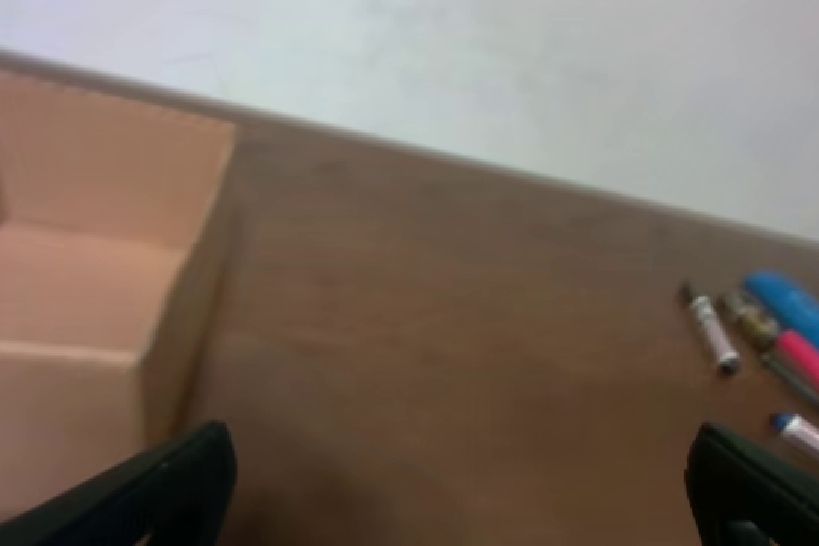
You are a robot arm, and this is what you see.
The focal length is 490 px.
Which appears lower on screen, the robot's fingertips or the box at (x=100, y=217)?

the robot's fingertips

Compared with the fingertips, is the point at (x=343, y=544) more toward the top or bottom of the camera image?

bottom

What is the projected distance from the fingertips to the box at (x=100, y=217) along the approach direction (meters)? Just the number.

0.232

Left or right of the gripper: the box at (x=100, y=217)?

left

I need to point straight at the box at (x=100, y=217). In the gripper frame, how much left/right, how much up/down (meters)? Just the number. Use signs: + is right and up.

(-0.234, -0.035)

